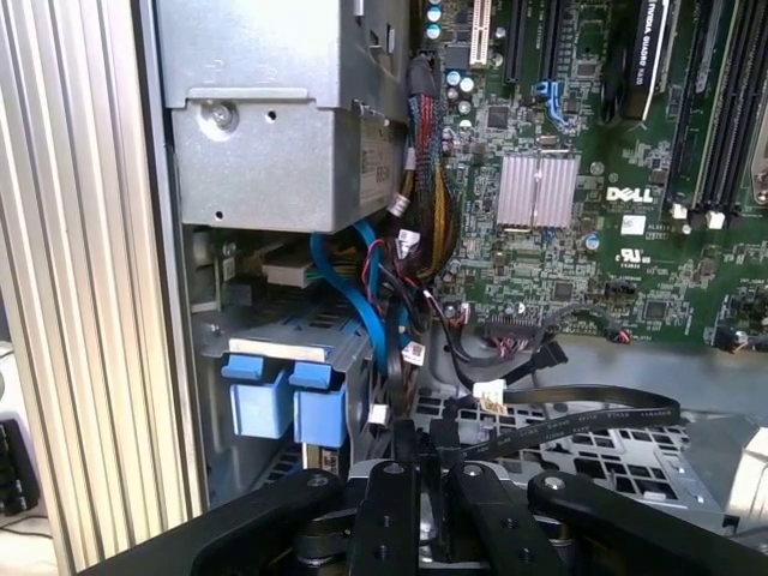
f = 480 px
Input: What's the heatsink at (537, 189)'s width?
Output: 0.04 m
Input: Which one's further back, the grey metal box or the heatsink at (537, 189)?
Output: the heatsink
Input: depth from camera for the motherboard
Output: 0.29 m
